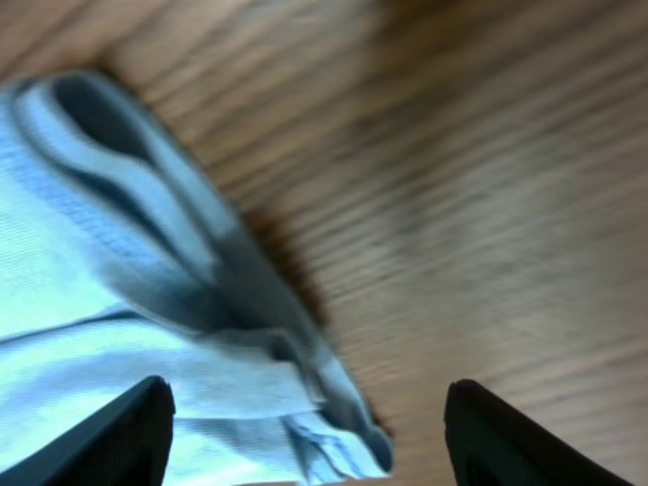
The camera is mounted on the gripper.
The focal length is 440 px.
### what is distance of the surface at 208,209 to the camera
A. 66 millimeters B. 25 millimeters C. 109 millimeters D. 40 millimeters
C

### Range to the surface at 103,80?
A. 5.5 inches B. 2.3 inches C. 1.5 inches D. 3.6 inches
D

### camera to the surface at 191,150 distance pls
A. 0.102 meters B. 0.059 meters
A

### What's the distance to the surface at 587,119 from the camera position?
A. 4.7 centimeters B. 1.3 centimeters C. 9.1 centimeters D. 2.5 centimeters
C

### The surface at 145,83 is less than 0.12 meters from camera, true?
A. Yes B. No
A

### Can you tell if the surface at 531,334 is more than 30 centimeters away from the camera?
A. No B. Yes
A

